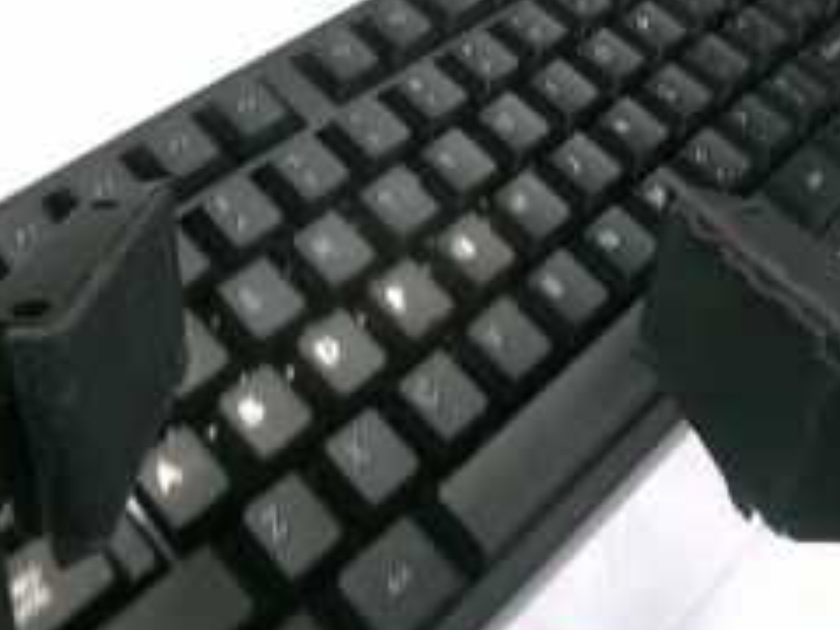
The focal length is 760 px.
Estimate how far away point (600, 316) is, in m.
0.16
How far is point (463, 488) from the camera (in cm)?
13.9
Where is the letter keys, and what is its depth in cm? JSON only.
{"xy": [411, 299], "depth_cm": 15.5}
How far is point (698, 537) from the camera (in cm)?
15.7
